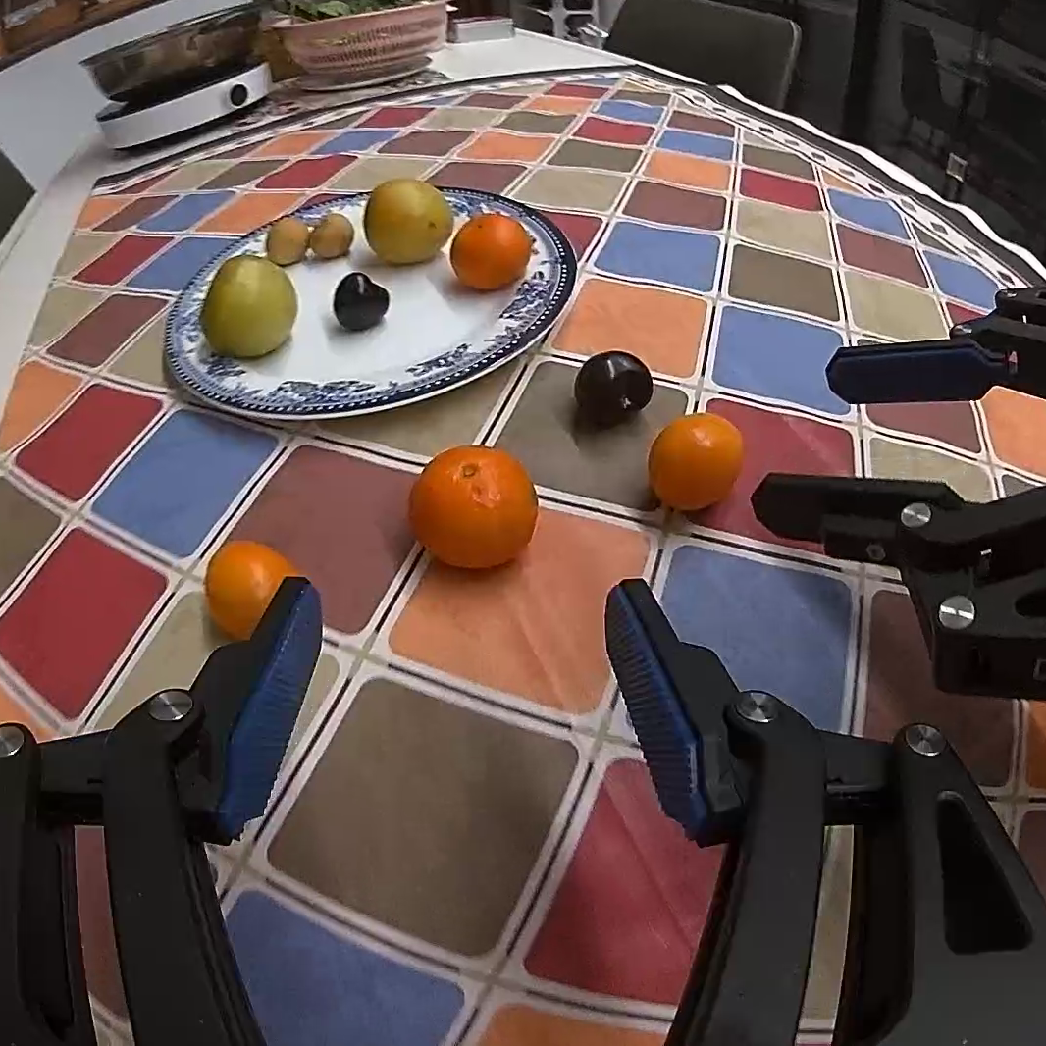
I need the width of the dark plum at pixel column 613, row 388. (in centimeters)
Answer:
The dark plum at pixel column 613, row 388: about 3.2 centimeters.
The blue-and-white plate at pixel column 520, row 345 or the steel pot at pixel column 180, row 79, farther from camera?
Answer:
My answer is the steel pot.
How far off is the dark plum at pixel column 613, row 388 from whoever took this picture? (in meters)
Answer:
0.220 meters from the camera.
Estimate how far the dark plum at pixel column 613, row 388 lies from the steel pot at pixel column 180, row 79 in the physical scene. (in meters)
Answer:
Just about 0.696 meters.
